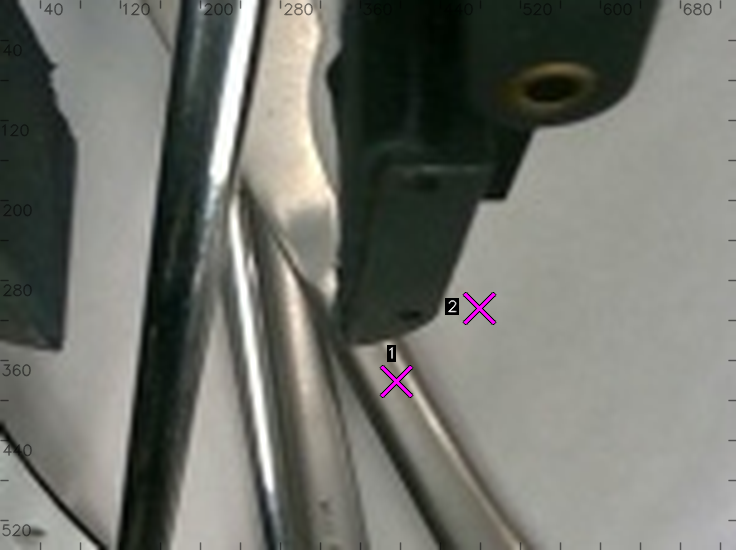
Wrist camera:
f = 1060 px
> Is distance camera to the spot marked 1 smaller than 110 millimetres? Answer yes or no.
no
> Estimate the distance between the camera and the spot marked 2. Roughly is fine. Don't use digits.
one hundred eighty-four millimetres
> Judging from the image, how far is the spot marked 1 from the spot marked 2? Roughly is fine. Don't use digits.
nineteen millimetres
